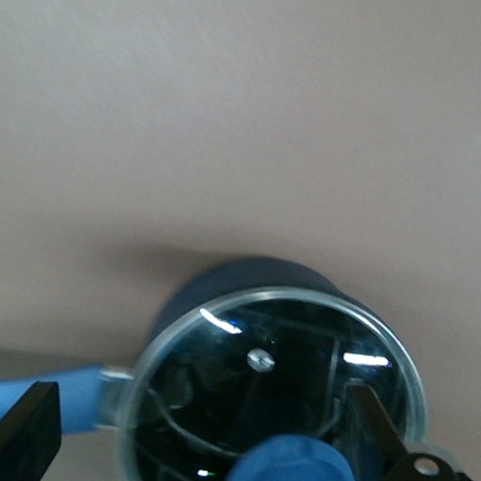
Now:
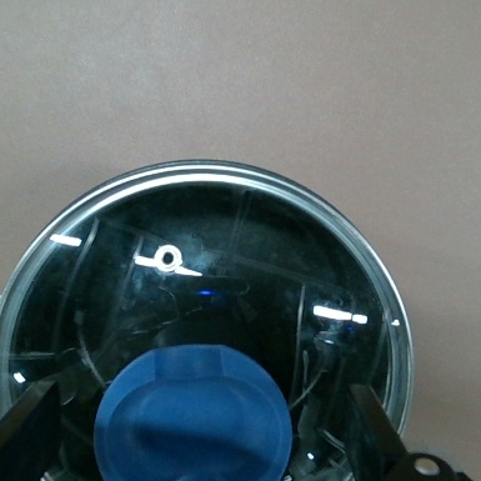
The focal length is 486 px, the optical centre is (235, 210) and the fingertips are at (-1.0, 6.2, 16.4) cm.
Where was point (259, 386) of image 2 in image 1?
[336, 464]
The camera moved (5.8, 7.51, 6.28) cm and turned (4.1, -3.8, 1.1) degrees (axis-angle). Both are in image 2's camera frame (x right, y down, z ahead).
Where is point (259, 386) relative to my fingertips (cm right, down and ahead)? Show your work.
In image 1: (336, 464)
Lens distortion: small
Corrected for the turn = (336, 464) rotated by (-4.1, 3.8, -1.1) degrees = (381, 512)
Parallax in y = 512 - 386 = 126 px
Pixels from centre = 512 - 210 = 302 px
Depth = (focal length * move down - pixels from centre * move ahead) / parallax = (486 * 7.51 - 302 * 6.28) / 126 = (3649.86 - 1896.56) / 126 = 1753.3 / 126 = 13.9 cm
Right of the camera = (x - centre x) * depth / focal length = (259 - 235) * 13.9 / 486 = 0.7 cm
Down from the camera = (y - centre y) * depth / focal length = (386 - 210) * 13.9 / 486 = 5.0 cm
From the fingertips = (right, down, depth) - fingertips = (0.7, 5.0, 13.9) - (-1.0, 6.2, 16.4) = (1.7, -1.2, -2.5) cm
If I closed now, would that point be between the fingertips? maybe
